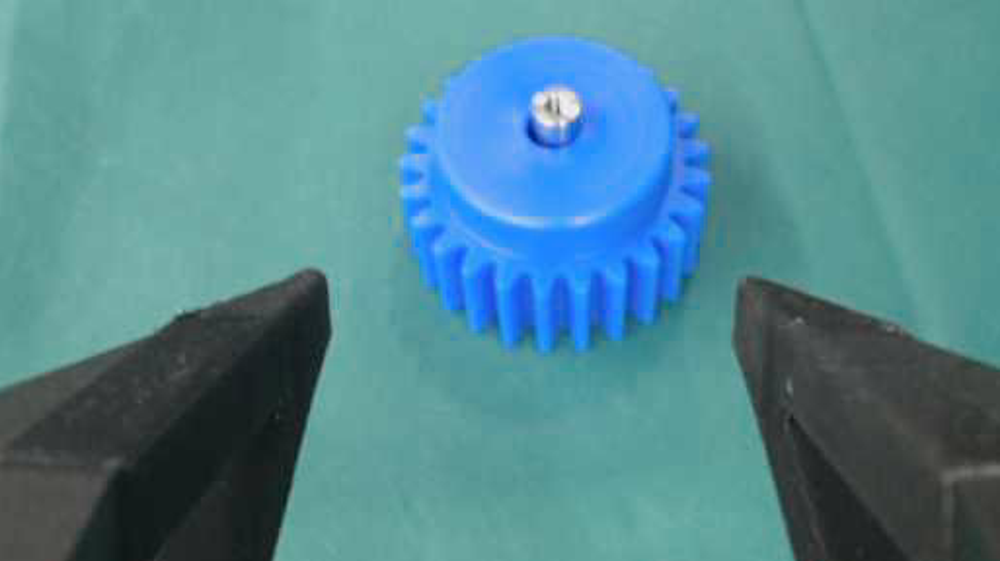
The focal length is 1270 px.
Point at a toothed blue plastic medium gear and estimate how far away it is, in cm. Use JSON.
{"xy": [554, 178], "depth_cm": 30.0}
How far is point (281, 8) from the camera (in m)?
0.389
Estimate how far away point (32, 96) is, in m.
0.373
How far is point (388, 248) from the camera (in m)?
0.342
